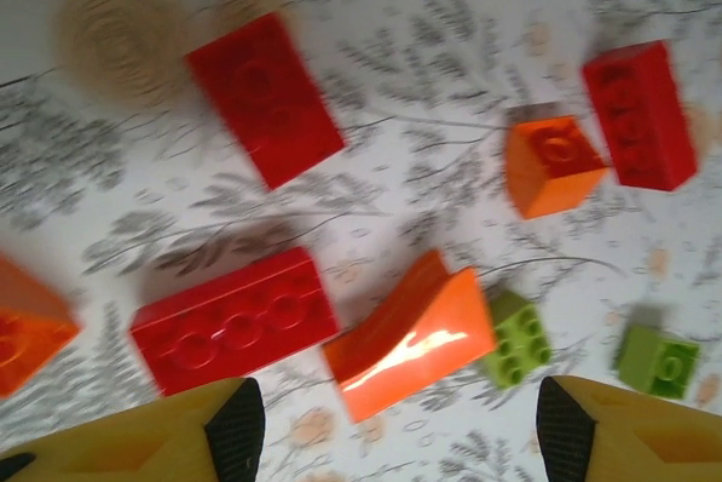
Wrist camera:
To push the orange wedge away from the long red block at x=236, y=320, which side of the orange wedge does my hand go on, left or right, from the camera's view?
Left.
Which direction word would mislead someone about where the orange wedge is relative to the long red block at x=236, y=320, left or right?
Left.
